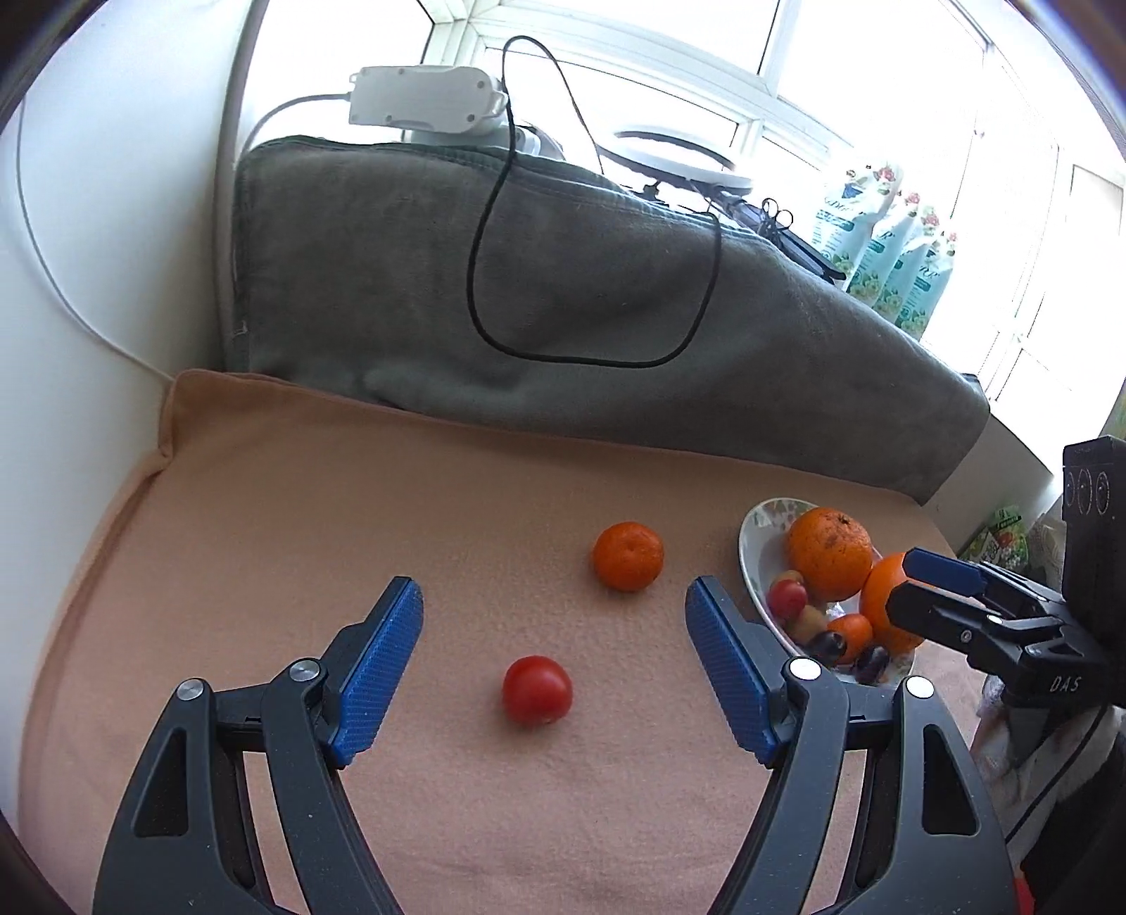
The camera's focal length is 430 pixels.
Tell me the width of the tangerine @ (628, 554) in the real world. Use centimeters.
approx. 4.2 centimeters

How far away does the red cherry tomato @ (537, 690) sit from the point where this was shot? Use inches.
approx. 6.6 inches

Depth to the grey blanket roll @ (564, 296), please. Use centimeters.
approx. 25.7 centimeters

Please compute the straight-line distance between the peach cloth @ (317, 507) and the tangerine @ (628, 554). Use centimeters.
approx. 18.4 centimeters

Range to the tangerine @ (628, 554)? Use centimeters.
approx. 23.5 centimeters

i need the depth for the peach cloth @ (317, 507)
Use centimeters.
approx. 23.0 centimeters

